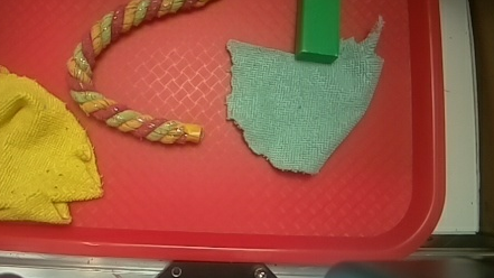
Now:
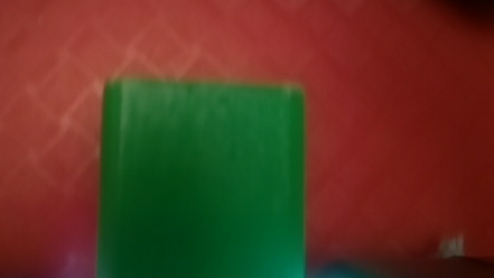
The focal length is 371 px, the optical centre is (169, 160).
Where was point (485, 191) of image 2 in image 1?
[389, 21]
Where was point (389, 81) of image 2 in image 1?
out of view
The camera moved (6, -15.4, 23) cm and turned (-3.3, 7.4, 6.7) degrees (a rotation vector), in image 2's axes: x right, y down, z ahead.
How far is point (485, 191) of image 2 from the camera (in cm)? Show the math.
In image 1: (389, 21)
Lens distortion: too large to triangulate
Depth ≈ 7.1 cm
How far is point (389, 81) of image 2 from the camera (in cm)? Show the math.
In image 1: out of view, so can't triangulate
Depth ≈ 7.0 cm
